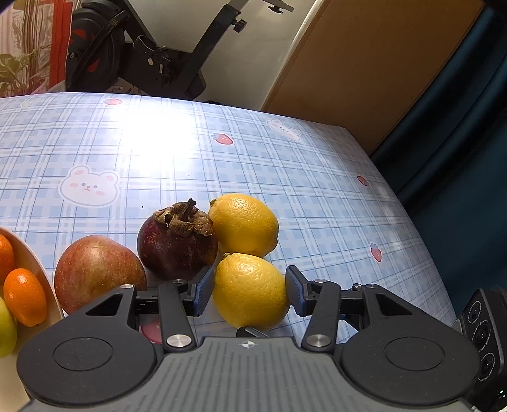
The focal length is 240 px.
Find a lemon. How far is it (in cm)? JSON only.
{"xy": [249, 292], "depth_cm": 13.5}
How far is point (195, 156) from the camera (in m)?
0.272
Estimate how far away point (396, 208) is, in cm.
39.8
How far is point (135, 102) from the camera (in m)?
0.294
